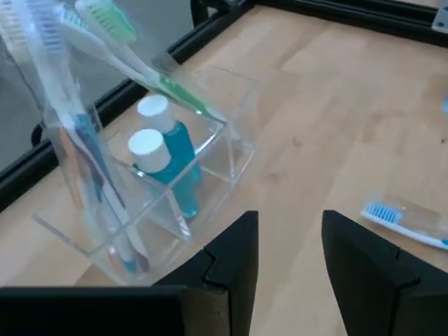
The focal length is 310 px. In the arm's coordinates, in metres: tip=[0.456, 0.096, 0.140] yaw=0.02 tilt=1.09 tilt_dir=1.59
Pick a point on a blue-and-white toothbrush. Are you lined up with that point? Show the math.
Blue-and-white toothbrush: at (384, 214)
Going straight down, the gripper lands at: (275, 330)
Error right in the picture ≈ 0.095 m
Error up in the picture ≈ 0.086 m
Picture right, in the arm's axes = (cos(yaw), sin(yaw)) = (cos(0.02), sin(0.02)) = (1.000, 0.020)
Picture up, in the arm's axes = (-sin(yaw), cos(yaw)) = (-0.020, 1.000)
Move = error right × picture right + error up × picture up = 0.095 × (1.000, 0.020) + 0.086 × (-0.020, 1.000) = (0.093, 0.088) m
New position = tip + move = (0.456, 0.096) + (0.093, 0.088) = (0.549, 0.184) m
Length of the move = √(0.093² + 0.088²) = 0.128 m
Lined up (within 0.02 m)? 0.128 ≥ 0.02, so no
